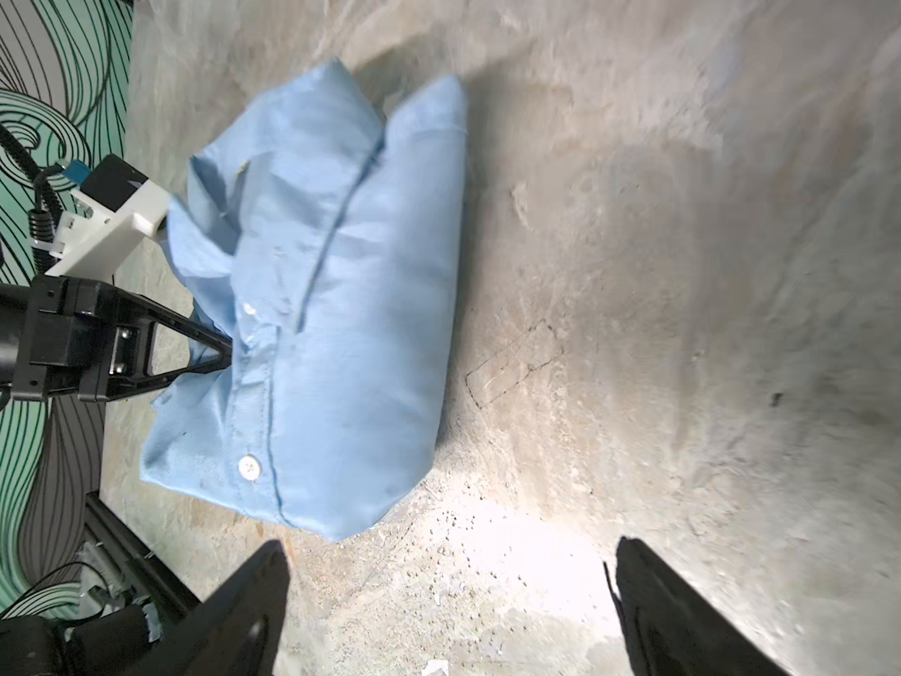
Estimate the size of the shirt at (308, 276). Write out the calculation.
Physical span ≈ 21.5 cm
Edge pixels: (284, 524), (329, 61)
Apparent span = √((329 − 284)² + (524 − 61)²) = 465 px
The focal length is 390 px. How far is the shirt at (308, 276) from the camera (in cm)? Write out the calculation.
Distance = focal length × physical span / apparent span = 390 × 21.5 / 465 = 18.0 cm
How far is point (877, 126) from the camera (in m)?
0.123
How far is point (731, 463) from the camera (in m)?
0.141
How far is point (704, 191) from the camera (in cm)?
15.0
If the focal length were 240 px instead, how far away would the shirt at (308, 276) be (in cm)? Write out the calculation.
Distance = focal length × physical span / apparent span = 240 × 21.5 / 465 = 11.1 cm
